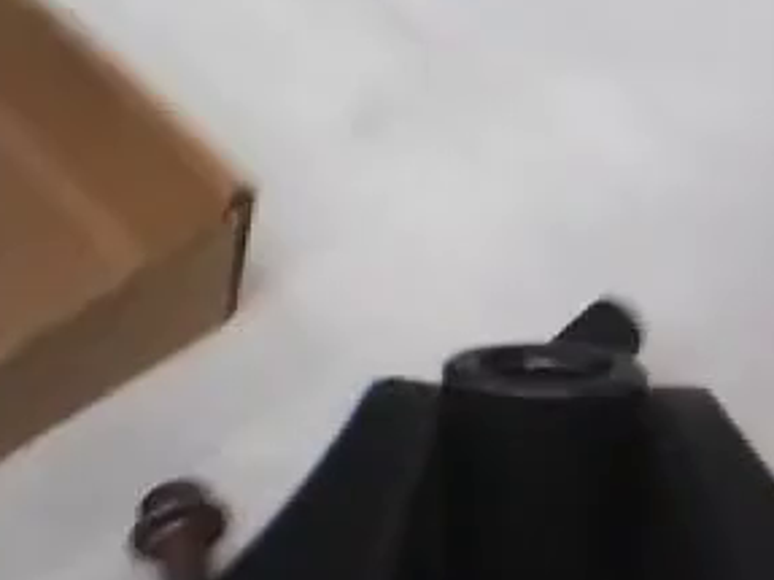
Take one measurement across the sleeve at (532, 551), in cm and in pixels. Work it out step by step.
Physical size ~ 1.6 cm
Endpoints: (440, 551), (643, 551)
Size in the image = 643 - 440 = 203 px
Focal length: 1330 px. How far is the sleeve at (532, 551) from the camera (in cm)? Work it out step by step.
Depth = focal length * physical size / size in the image = 1330 * 1.6 / 203 = 10.5 cm
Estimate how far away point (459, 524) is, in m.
0.106
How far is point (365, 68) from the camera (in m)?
0.427
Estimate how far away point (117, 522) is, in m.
0.292
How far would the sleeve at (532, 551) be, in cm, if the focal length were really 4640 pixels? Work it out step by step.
Depth = focal length * physical size / size in the image = 4640 * 1.6 / 203 = 36.6 cm
